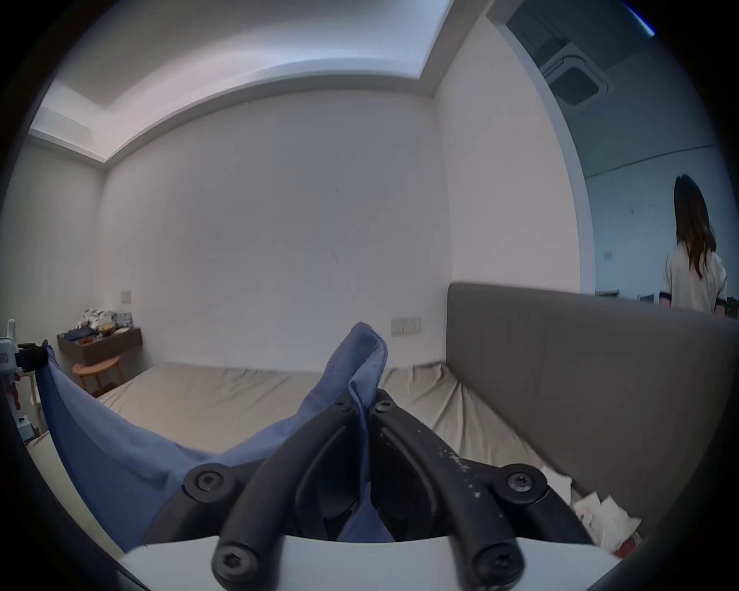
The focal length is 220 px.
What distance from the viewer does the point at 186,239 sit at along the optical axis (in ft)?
3.467

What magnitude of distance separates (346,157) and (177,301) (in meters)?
1.423

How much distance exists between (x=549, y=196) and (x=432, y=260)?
30.46 inches

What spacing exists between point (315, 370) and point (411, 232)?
0.972 m

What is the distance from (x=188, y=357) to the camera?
112.2 cm

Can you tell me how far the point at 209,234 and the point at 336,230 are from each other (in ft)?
2.636

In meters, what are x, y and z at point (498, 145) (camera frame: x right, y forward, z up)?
(0.540, 0.669, 0.632)

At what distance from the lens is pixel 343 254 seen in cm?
117.5

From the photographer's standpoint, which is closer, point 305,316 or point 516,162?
point 516,162

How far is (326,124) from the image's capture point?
1.085m

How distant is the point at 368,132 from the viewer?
1.116 m

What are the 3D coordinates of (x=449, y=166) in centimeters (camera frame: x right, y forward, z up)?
(49.0, 113.1, 79.3)

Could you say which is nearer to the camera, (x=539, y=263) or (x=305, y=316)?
(x=539, y=263)

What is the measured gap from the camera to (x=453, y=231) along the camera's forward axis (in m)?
1.191

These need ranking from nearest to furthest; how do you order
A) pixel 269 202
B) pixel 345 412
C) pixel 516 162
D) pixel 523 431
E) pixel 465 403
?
pixel 345 412 → pixel 523 431 → pixel 516 162 → pixel 465 403 → pixel 269 202

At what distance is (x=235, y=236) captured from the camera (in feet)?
3.608

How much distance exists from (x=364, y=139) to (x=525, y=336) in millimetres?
1331

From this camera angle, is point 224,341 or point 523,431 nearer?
point 523,431

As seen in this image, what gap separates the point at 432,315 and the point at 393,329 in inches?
9.64

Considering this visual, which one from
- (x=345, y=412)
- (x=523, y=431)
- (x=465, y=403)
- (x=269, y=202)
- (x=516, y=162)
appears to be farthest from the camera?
(x=269, y=202)

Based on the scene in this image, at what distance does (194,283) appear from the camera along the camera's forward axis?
109.2cm

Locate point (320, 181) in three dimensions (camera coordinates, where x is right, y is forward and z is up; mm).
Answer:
(-282, 1122, 658)

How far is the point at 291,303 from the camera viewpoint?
1.170 meters
